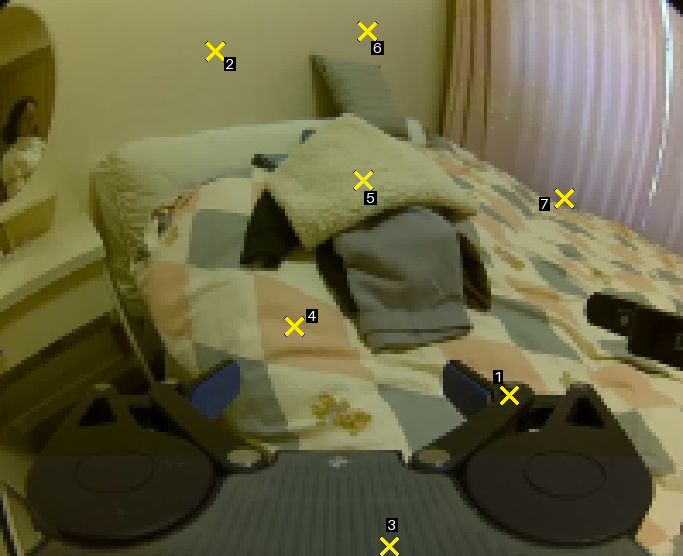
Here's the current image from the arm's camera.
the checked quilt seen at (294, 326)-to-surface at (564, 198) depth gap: 1178 mm
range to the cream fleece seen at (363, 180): 476 mm
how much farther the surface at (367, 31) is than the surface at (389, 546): 1127 mm
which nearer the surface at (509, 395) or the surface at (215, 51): The surface at (509, 395)
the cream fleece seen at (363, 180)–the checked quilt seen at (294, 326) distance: 243 mm
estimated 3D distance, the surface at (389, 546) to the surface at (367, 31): 1708 mm
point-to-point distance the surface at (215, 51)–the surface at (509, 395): 1120 mm
